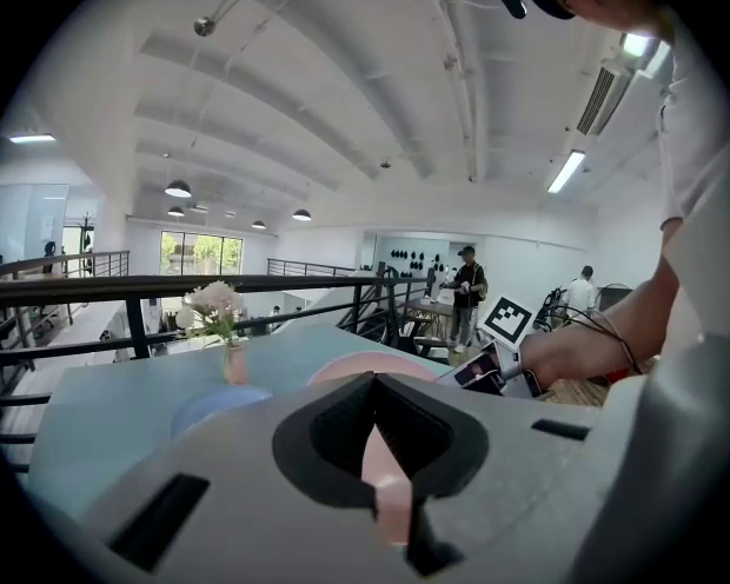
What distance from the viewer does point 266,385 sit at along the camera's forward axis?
452 millimetres

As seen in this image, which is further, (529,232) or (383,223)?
(383,223)

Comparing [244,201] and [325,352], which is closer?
[325,352]

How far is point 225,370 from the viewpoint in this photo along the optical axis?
0.388 m

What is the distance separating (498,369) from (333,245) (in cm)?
561.1

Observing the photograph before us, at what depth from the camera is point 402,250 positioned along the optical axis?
560.3 centimetres

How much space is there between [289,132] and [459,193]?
4067 millimetres

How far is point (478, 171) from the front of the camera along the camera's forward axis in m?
2.838

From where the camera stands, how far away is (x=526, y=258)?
124.66 inches

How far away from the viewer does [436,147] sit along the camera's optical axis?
2829mm

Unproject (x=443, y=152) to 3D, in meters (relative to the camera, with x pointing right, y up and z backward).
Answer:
(1.598, 2.869, -2.889)

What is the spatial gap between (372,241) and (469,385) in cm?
556.5

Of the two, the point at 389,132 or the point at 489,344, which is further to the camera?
the point at 389,132

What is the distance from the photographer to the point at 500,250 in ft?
11.587

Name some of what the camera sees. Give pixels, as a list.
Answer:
- pink strip (385, 490)

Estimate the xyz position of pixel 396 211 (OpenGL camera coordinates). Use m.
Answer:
(0.829, 2.162, -4.461)

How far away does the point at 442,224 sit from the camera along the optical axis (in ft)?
12.770

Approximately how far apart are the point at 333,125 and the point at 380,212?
8.203 ft
